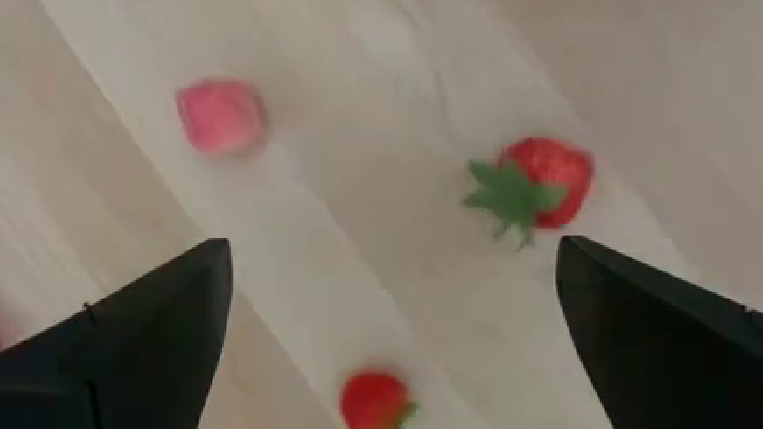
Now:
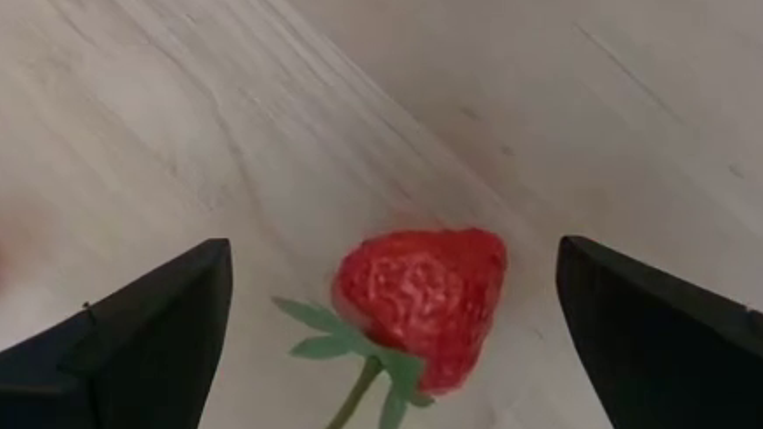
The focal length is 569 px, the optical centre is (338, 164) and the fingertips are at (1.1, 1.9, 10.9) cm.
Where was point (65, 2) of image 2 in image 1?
out of view
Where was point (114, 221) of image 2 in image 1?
[351, 109]
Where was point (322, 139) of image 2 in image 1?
[493, 80]
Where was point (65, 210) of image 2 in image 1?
[321, 98]
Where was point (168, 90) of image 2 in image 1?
[404, 36]
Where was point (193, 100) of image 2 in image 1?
[418, 45]
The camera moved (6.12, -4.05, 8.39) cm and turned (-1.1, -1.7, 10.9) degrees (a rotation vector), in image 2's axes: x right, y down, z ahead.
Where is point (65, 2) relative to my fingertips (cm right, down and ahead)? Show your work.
Match in image 1: out of view, so can't triangulate
Depth by eye: about 13.4 cm
Right of the camera = (x - centre x) * depth / focal length = (65 - 338) * 13.4 / 569 = -6.4 cm
Down from the camera = (y - centre y) * depth / focal length = (2 - 164) * 13.4 / 569 = -3.8 cm
From the fingertips = (right, down, depth) - fingertips = (-6.4, -3.8, 13.4) - (1.1, 1.9, 10.9) = (-7.5, -5.7, 2.5) cm
Between the fingers? no
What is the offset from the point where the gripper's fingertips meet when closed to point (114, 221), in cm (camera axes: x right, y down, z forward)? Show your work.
Match in image 1: (351, 109)
Lens distortion: small
With the camera's turn undone = (351, 109) rotated by (1.1, 1.7, -10.9) degrees = (356, 95)
Shift in x = 356 - 114 = 242 px
Pixels from centre = 356 - 338 = 18 px
Depth = (focal length * move right - pixels from centre * move ahead) / shift = (569 * 6.12 - 18 * 8.39) / 242 = (3482.28 - 151.02) / 242 = 3331.26 / 242 = 13.8 cm
Right of the camera = (x - centre x) * depth / focal length = (114 - 338) * 13.8 / 569 = -5.4 cm
Down from the camera = (y - centre y) * depth / focal length = (221 - 164) * 13.8 / 569 = 1.4 cm
From the fingertips = (right, down, depth) - fingertips = (-5.4, 1.4, 13.8) - (1.1, 1.9, 10.9) = (-6.5, -0.5, 2.9) cm
Between the fingers? no
